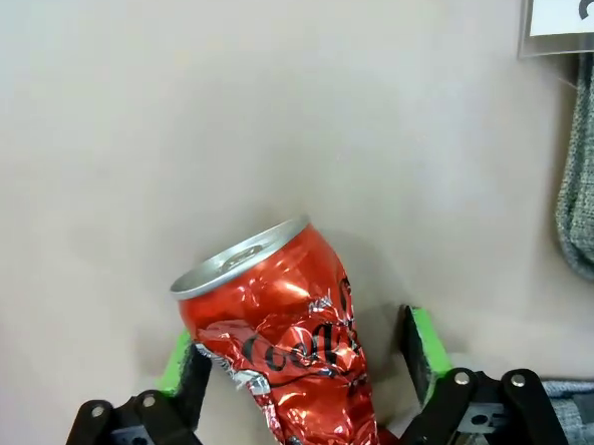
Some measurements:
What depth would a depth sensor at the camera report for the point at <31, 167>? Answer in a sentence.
I'd say 14.5 centimetres.

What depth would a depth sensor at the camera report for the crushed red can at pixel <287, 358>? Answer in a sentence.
I'd say 10.9 centimetres.

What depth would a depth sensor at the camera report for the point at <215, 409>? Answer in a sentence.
I'd say 16.0 centimetres.

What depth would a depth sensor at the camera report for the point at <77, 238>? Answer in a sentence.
I'd say 14.9 centimetres.

